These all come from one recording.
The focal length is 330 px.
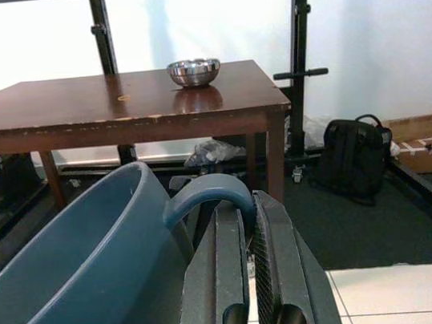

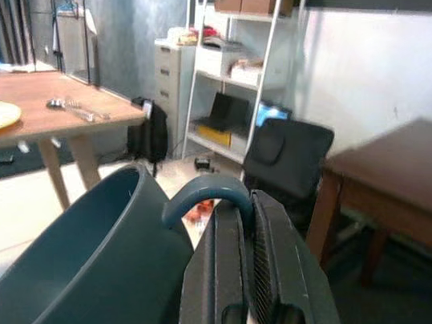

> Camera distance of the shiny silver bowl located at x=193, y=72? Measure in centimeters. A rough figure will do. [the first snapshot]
90 cm
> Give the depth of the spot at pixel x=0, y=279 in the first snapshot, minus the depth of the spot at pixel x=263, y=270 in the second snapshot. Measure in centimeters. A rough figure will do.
9 cm
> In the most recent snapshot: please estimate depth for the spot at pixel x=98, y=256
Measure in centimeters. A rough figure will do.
9 cm
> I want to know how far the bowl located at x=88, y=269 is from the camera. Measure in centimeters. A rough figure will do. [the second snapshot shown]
9 cm
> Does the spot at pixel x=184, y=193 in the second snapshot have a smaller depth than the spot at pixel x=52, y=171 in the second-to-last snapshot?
yes
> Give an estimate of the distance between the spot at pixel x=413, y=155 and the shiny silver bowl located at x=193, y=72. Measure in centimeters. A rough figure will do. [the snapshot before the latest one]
121 cm
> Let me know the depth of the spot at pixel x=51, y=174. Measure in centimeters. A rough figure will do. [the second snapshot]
114 cm
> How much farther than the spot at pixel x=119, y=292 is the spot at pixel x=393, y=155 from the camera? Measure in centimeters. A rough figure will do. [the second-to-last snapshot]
142 cm
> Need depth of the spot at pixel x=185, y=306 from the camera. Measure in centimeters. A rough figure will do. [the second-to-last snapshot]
7 cm
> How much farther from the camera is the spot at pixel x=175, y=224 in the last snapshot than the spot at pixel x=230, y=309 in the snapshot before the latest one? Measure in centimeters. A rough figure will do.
4 cm
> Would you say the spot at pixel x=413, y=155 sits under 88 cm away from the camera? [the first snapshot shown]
no
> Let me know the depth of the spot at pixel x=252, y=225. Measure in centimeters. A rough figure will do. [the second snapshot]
10 cm
